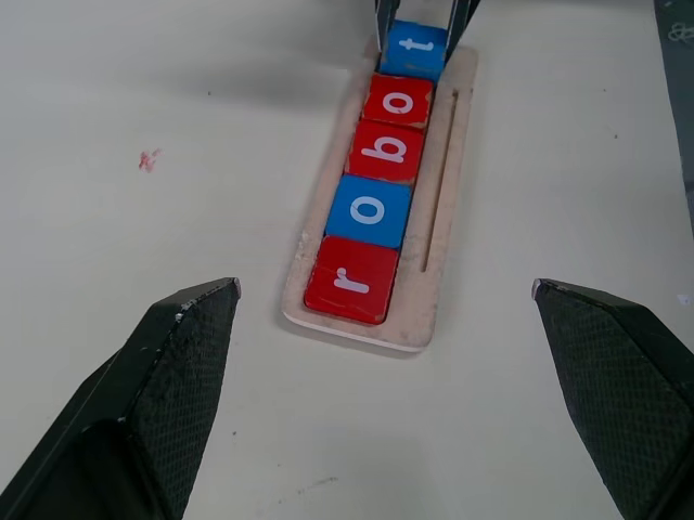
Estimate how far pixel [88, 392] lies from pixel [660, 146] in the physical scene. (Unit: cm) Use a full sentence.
The estimated distance from pixel [88, 392] to pixel [660, 146] is 24.9cm.
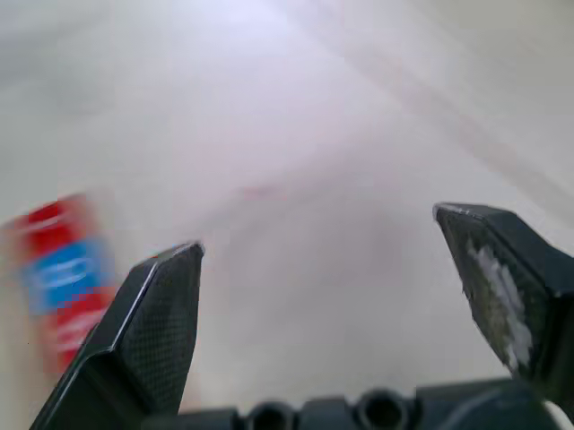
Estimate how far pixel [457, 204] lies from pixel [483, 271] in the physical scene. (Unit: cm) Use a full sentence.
The estimated distance from pixel [457, 204] to pixel [483, 271] is 2.1cm.
